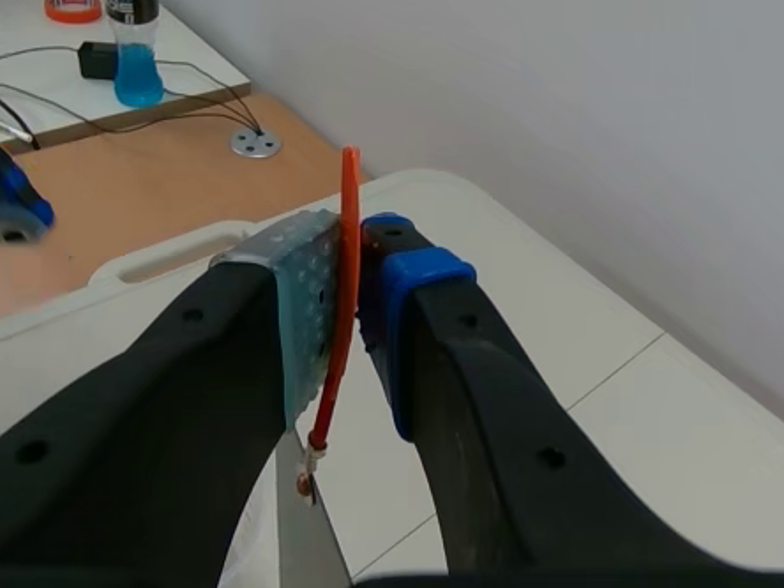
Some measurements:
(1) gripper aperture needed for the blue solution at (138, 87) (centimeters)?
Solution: 6.2 cm
